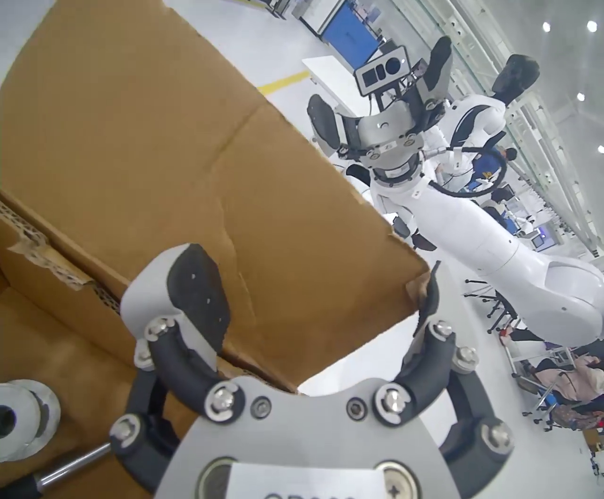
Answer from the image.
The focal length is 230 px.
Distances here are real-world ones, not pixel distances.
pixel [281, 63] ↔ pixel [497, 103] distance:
2.77 meters
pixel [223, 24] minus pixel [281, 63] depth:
-0.56 meters
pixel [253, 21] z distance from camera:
2.99 meters
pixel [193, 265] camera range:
0.10 meters
